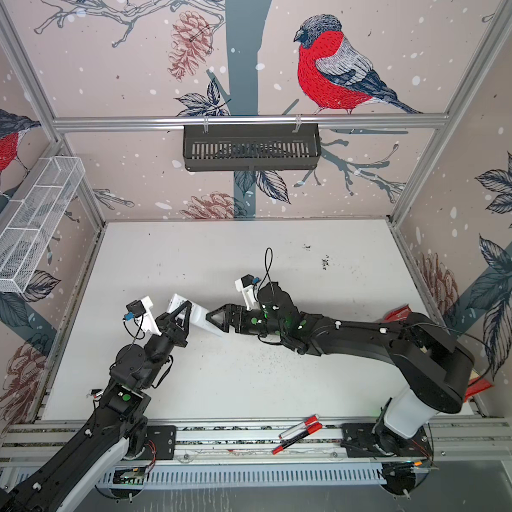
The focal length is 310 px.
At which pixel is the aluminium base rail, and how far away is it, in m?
(262, 455), 0.735 m
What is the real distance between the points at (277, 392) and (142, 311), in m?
0.431
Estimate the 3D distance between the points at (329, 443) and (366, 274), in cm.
54.8
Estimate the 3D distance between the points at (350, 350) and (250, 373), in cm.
36.8
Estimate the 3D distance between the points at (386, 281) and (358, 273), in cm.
9.3
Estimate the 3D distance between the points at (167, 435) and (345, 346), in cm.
49.2
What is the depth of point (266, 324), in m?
0.730
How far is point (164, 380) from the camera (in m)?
0.677
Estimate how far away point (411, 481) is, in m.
0.704
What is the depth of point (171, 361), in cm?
70.7
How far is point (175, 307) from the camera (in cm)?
73.8
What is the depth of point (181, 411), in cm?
80.7
